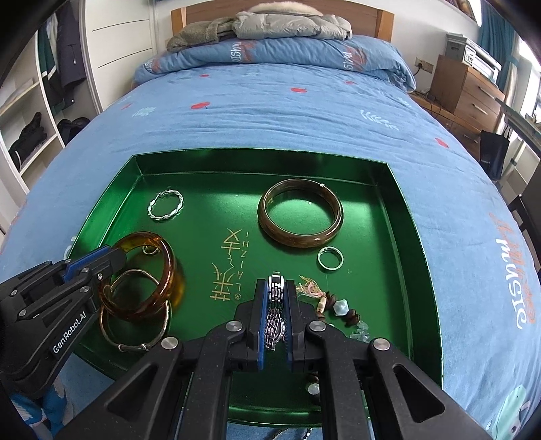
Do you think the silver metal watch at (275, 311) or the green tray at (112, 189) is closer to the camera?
the silver metal watch
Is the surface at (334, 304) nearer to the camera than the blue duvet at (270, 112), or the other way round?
the surface at (334, 304)
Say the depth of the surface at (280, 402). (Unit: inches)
~3.9in
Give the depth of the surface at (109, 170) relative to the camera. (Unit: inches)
~9.6in
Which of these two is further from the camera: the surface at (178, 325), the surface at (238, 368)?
the surface at (178, 325)
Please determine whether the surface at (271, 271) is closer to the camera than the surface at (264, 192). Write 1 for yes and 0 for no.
1
